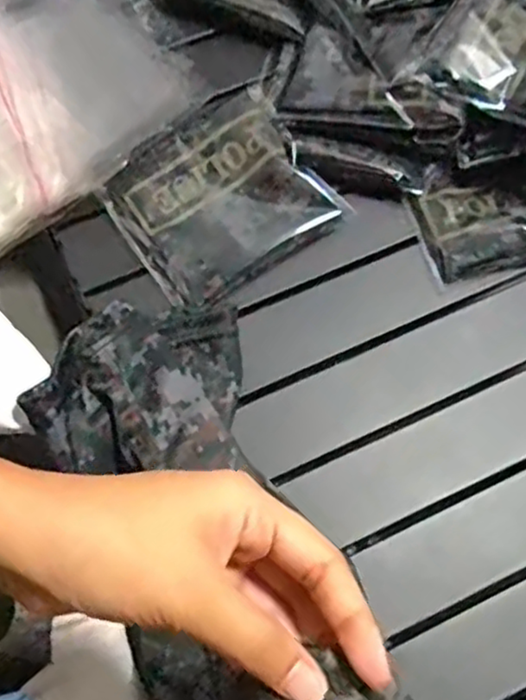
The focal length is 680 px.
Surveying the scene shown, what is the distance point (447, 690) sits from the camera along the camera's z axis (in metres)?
0.384

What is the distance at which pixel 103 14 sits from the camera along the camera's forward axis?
503 millimetres

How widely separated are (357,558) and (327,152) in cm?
28.5

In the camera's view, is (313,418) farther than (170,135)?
No

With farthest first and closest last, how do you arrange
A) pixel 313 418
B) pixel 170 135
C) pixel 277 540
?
pixel 170 135
pixel 313 418
pixel 277 540

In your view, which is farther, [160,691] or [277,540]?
[160,691]

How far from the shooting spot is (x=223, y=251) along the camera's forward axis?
1.569ft

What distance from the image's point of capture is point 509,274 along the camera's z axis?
1.605 feet

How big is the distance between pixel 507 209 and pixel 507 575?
25.4cm

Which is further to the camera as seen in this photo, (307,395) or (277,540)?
(307,395)

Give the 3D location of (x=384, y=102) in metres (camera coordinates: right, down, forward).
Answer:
(0.083, -0.169, 0.479)

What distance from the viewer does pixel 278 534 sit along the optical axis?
22.8 cm

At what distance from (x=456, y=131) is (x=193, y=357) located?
23.7 centimetres

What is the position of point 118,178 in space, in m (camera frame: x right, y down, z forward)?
(-0.102, -0.121, 0.487)

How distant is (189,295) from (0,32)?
25.0cm

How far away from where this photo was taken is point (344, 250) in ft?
1.594

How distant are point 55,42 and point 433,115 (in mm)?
275

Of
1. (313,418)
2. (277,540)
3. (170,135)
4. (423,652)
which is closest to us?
(277,540)

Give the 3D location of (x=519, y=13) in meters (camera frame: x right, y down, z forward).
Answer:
(0.173, -0.226, 0.477)

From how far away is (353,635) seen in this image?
219mm

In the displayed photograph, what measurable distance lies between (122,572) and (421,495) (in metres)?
0.271

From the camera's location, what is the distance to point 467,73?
1.499 ft

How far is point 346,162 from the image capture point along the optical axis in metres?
0.500
